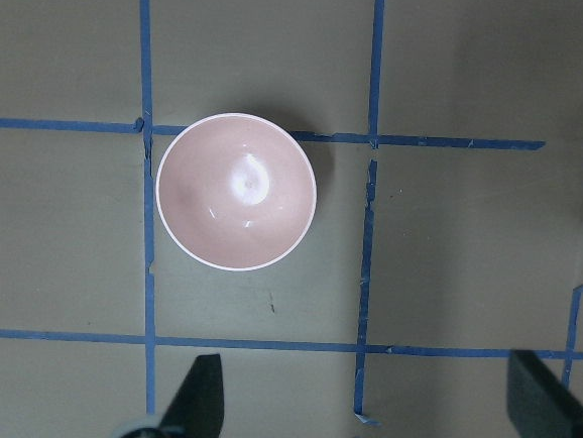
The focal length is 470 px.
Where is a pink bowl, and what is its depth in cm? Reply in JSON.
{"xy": [236, 183], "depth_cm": 49.6}
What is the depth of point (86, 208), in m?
0.51
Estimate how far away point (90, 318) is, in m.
0.53
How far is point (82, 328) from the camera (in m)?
0.53
